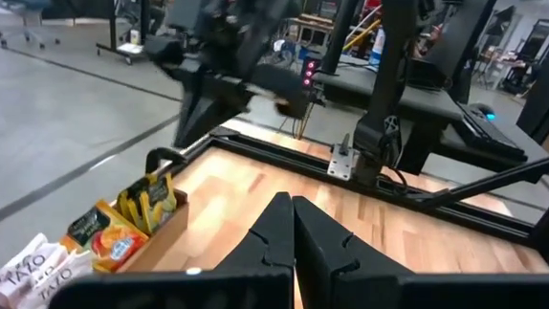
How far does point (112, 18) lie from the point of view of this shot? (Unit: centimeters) ~353.9 cm
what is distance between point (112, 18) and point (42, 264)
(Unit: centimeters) ~402.0 cm
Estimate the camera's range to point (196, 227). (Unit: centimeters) ~49.2 cm
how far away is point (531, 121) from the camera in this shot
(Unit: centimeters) ~344.7 cm
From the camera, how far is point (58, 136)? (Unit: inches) ~83.7 in
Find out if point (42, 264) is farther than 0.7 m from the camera No
